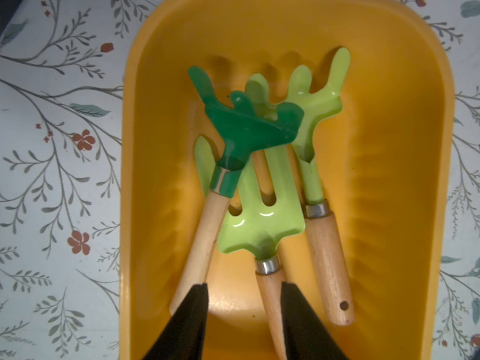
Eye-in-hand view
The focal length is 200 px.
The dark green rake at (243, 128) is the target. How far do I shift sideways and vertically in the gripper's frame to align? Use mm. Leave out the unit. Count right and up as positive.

[2, 56]

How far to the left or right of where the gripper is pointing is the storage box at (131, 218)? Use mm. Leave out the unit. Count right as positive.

-52

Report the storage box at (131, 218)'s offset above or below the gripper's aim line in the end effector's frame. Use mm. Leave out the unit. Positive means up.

29

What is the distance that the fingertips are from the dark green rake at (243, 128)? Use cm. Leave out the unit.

9.0

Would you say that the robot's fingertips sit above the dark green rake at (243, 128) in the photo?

no

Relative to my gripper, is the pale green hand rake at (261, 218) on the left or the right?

right

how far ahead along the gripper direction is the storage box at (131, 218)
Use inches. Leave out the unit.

0.7

